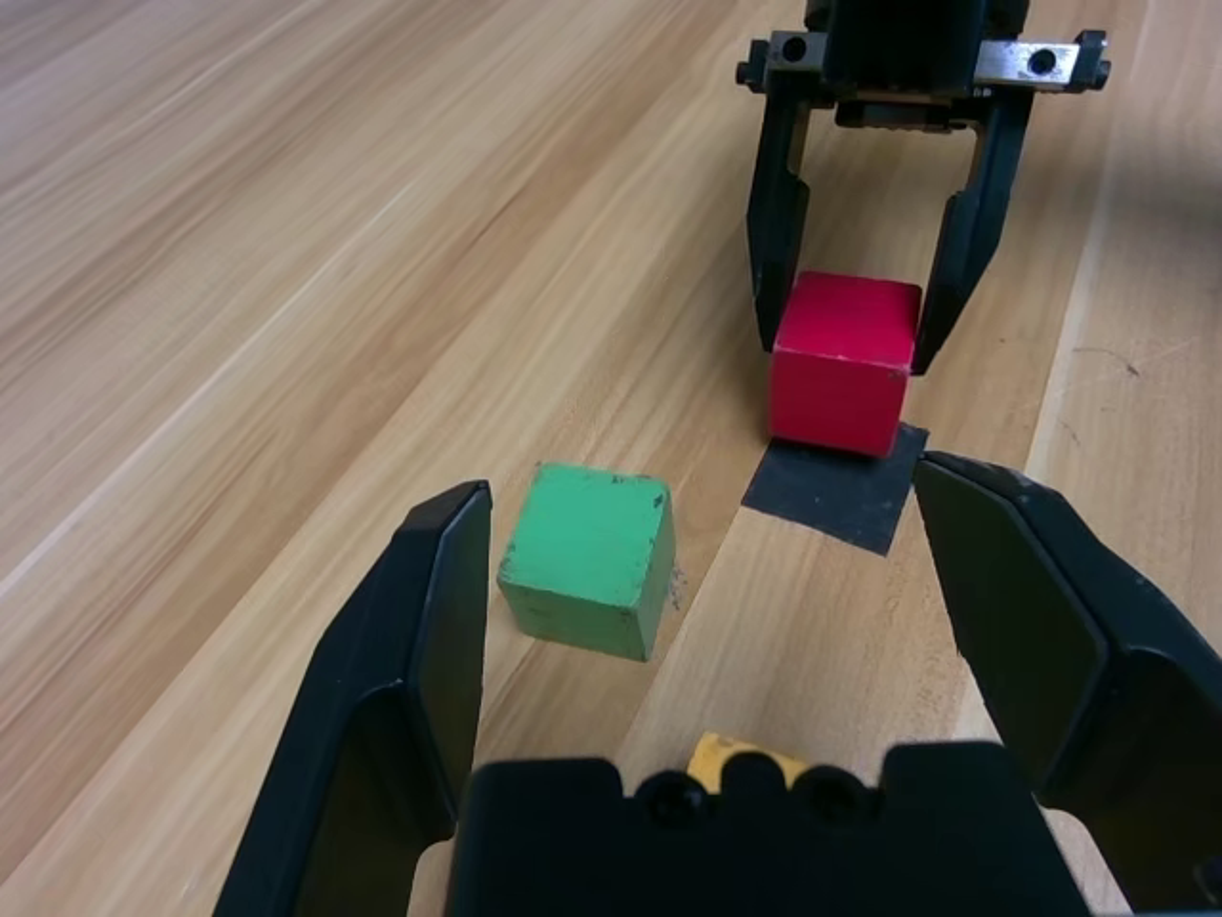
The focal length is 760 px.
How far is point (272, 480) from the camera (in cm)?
28.2
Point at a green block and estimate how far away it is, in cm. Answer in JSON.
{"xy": [585, 553], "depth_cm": 20.6}
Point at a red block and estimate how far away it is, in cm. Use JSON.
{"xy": [842, 363], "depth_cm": 22.7}
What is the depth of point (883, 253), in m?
0.318
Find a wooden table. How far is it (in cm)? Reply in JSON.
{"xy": [287, 247], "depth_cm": 36.2}
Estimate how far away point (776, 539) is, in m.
0.247
